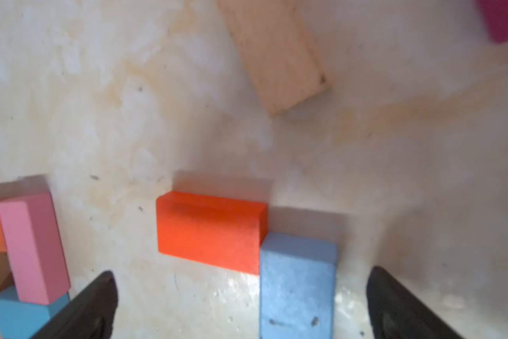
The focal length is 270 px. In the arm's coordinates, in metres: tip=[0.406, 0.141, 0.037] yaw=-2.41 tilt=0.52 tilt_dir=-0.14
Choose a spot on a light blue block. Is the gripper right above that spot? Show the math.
Light blue block: pixel (298, 261)
Going straight down, the gripper lands at: (250, 268)
Error right in the picture ≈ 0.019 m
Error up in the picture ≈ 0.008 m
Picture right, in the arm's axes = (cos(yaw), sin(yaw)) = (cos(-2.41), sin(-2.41)) = (-0.744, -0.668)
Picture up, in the arm's axes = (-sin(yaw), cos(yaw)) = (0.668, -0.744)
Move = error right × picture right + error up × picture up = 0.019 × (-0.744, -0.668) + 0.008 × (0.668, -0.744) = (-0.009, -0.019) m
New position = tip + move = (0.406, 0.141) + (-0.009, -0.019) = (0.397, 0.122) m
Distance to move = √((-0.009)² + (-0.019)²) = 0.021 m
Lined up (within 0.02 m)? 0.021 ≥ 0.02, so no
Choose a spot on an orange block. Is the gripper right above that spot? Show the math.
Orange block: pixel (212, 230)
Going straight down, the gripper lands at: (250, 268)
Error right in the picture ≈ -0.017 m
Error up in the picture ≈ 0.013 m
Picture right, in the arm's axes = (cos(yaw), sin(yaw)) = (cos(-2.41), sin(-2.41)) = (-0.744, -0.668)
Picture up, in the arm's axes = (-sin(yaw), cos(yaw)) = (0.668, -0.744)
Move = error right × picture right + error up × picture up = -0.017 × (-0.744, -0.668) + 0.013 × (0.668, -0.744) = (0.021, 0.002) m
New position = tip + move = (0.406, 0.141) + (0.021, 0.002) = (0.427, 0.143) m
Distance to move = √(0.021² + 0.002²) = 0.021 m
Lined up (within 0.02 m)? 0.021 ≥ 0.02, so no
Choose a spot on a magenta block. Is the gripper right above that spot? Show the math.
Magenta block: pixel (28, 217)
Going straight down, the gripper lands at: (250, 268)
Error right in the picture ≈ -0.135 m
Error up in the picture ≈ 0.003 m
Picture right, in the arm's axes = (cos(yaw), sin(yaw)) = (cos(-2.41), sin(-2.41)) = (-0.744, -0.668)
Picture up, in the arm's axes = (-sin(yaw), cos(yaw)) = (0.668, -0.744)
Move = error right × picture right + error up × picture up = -0.135 × (-0.744, -0.668) + 0.003 × (0.668, -0.744) = (0.102, 0.088) m
New position = tip + move = (0.406, 0.141) + (0.102, 0.088) = (0.508, 0.229) m
Distance to move = √(0.102² + 0.088²) = 0.135 m
Lined up (within 0.02 m)? 0.135 ≥ 0.02, so no
